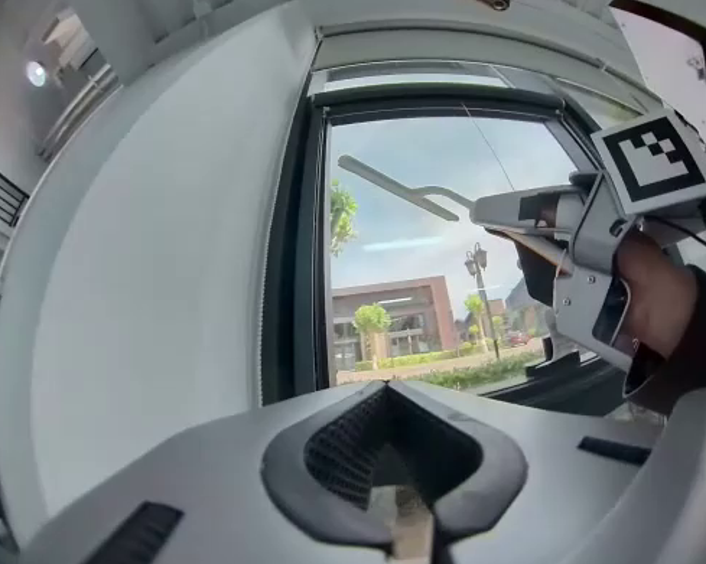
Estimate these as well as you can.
The surface at (266,277) lies at roughly thirty-two centimetres from the camera.
The camera is separated from the surface at (302,185) by forty-one centimetres.
Measured from the camera, the surface at (328,322) is thirty-six centimetres away.
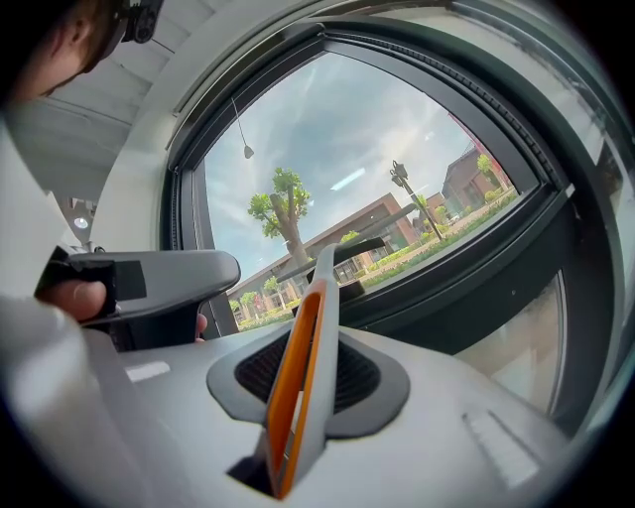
The surface at (197,133) lies at roughly forty centimetres from the camera.
The camera is separated from the surface at (423,353) by five centimetres.
Measured from the camera, the surface at (220,255) is nine centimetres away.
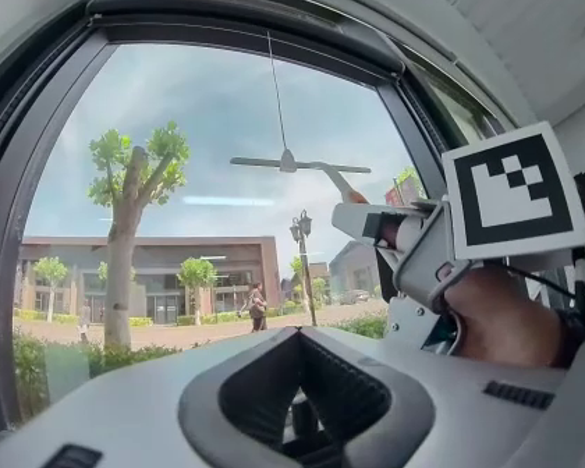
The surface at (380,240) lies at roughly fifteen centimetres from the camera.
The camera is separated from the surface at (400,312) by thirteen centimetres.
Measured from the camera, the surface at (183,96) is thirty-three centimetres away.
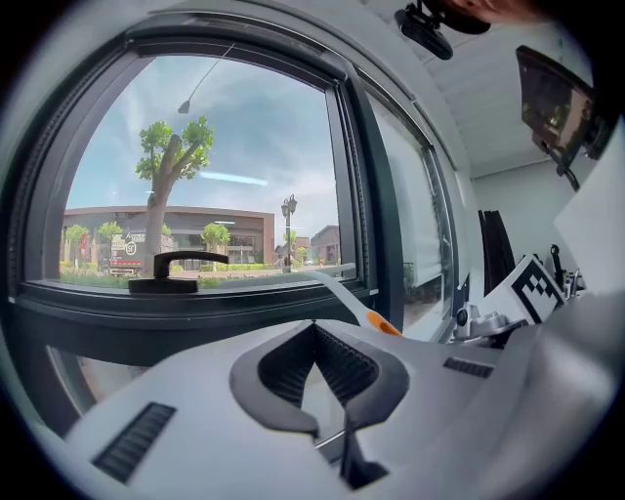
The surface at (384,346) lies at roughly seven centimetres from the camera.
The camera is separated from the surface at (215,176) by twenty-seven centimetres.
Measured from the camera, the surface at (241,350) is six centimetres away.
